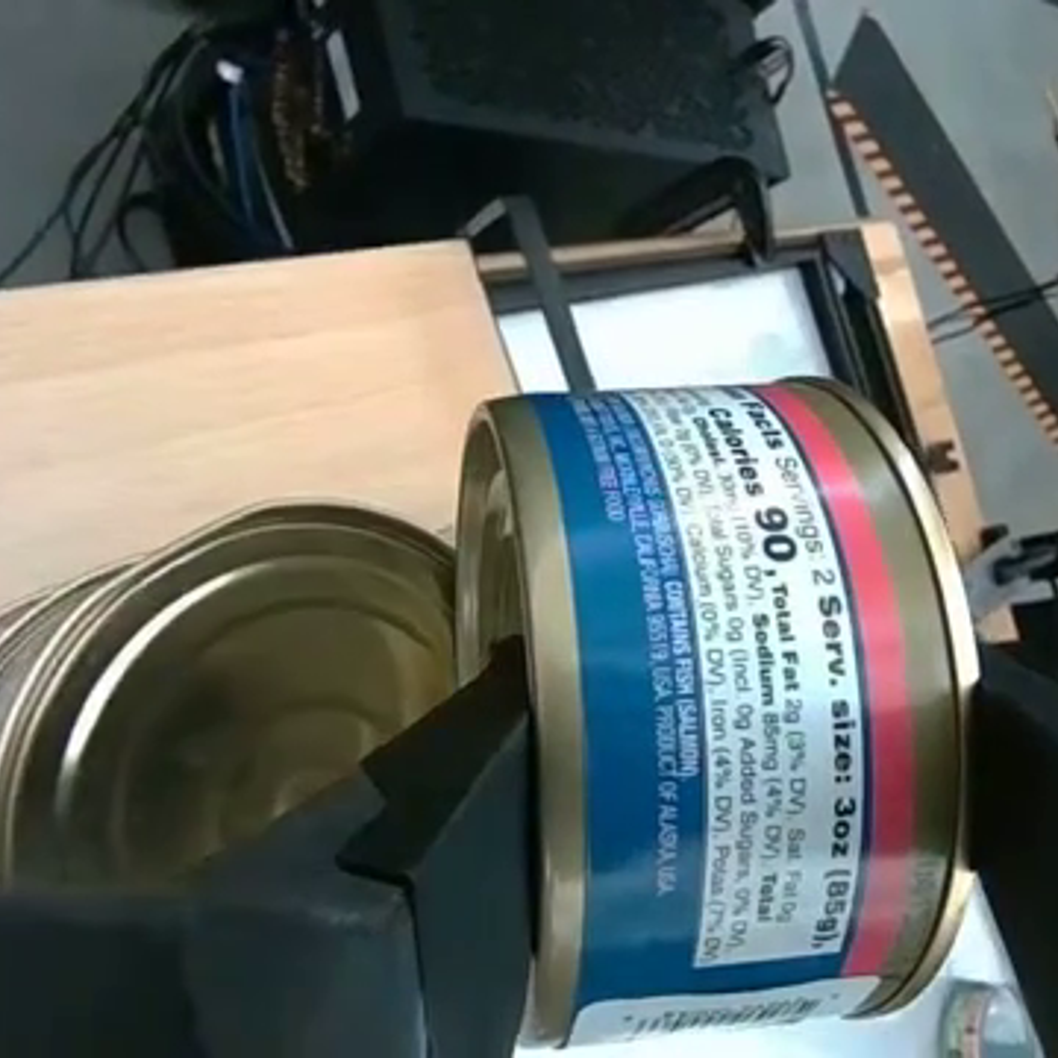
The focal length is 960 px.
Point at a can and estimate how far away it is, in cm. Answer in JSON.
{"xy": [198, 680], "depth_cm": 13.0}
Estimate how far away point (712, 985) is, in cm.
9.7
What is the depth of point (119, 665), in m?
0.12
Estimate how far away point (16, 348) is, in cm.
22.5
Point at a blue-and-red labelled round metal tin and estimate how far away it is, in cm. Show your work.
Position in the image: (706, 545)
Opposite edges: (536, 721), (972, 685)
Size in the image = sqrt((972 - 536)**2 + (721 - 685)**2) = 437 px
Physical size ~ 4.4 cm
Distance = focal length * physical size / size in the image = 960 * 4.4 / 437 = 9.7 cm
